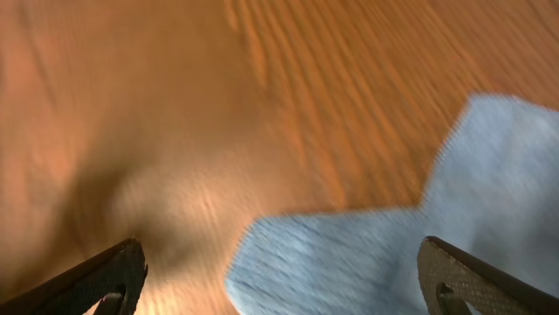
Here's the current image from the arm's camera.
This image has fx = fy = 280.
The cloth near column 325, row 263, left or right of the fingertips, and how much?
For the fingers to line up with the cloth near column 325, row 263, the hand should shift 0.031 meters right.
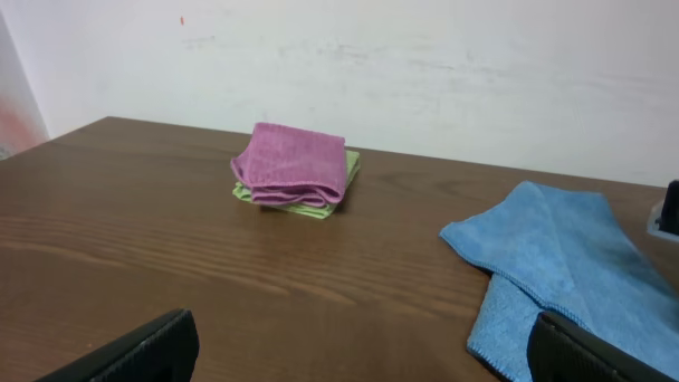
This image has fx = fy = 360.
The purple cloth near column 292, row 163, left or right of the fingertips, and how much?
For the fingers to line up with the purple cloth near column 292, row 163, the hand should shift 0.081 meters left.
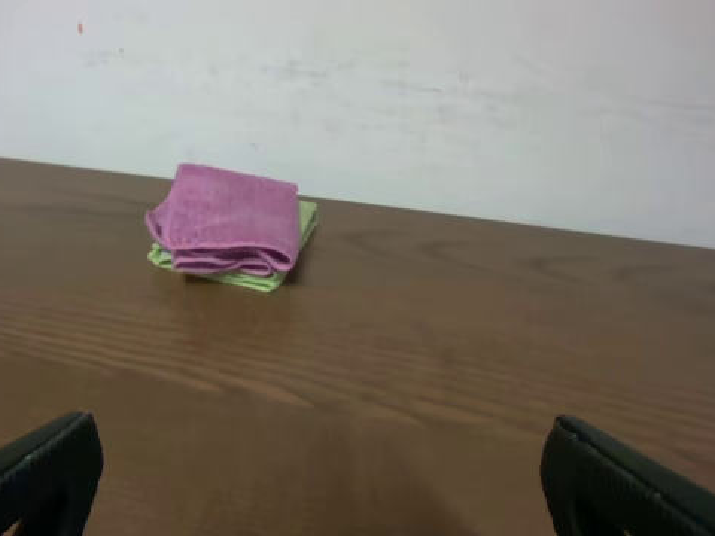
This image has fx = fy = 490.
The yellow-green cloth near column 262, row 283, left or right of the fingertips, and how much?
For the fingers to line up with the yellow-green cloth near column 262, row 283, the hand should shift 0.050 meters left.
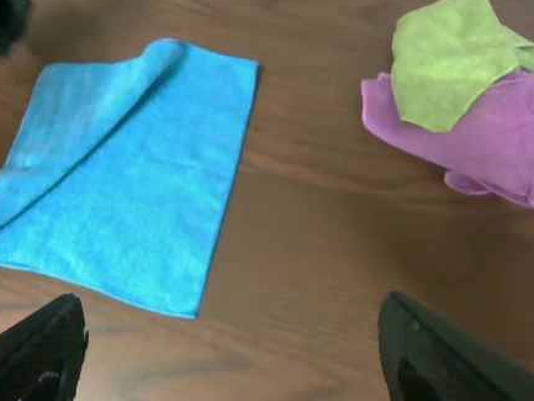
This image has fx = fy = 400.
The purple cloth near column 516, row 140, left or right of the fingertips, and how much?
For the fingers to line up with the purple cloth near column 516, row 140, the hand should shift 0.273 meters right.
